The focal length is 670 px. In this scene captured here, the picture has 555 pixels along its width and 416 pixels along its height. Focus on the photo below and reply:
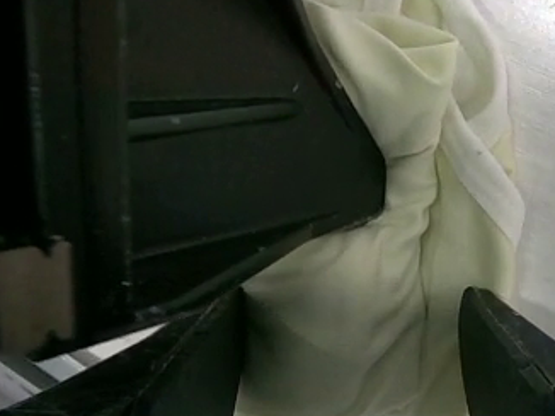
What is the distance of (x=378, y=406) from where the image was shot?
142 mm

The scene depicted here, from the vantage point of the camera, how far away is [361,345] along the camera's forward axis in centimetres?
13.7

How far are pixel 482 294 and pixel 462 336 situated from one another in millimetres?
13

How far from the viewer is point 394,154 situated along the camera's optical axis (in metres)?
0.13

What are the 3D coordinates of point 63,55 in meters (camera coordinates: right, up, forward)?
(-0.020, 0.014, 0.065)

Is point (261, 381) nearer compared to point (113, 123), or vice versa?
point (113, 123)

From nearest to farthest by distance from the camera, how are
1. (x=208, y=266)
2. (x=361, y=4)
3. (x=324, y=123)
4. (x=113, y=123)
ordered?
(x=113, y=123)
(x=208, y=266)
(x=324, y=123)
(x=361, y=4)

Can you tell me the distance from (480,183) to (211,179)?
6.3cm

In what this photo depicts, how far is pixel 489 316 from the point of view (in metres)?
0.12

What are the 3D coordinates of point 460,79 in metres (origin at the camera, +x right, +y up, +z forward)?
(0.038, 0.027, 0.135)

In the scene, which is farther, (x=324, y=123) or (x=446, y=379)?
(x=446, y=379)

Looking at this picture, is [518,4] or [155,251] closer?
[155,251]

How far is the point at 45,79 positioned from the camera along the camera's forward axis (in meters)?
0.06

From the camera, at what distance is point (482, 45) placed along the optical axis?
136mm

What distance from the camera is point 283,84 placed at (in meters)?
0.11

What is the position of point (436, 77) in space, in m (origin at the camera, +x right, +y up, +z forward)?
(0.031, 0.025, 0.128)

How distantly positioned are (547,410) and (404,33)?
80mm

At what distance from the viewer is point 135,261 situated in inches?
3.34

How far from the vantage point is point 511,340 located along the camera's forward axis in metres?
0.10

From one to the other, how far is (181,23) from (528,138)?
84 millimetres

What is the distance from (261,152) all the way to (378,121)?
0.113 feet

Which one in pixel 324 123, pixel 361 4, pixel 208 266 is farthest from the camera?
pixel 361 4

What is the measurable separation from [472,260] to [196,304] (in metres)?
0.07
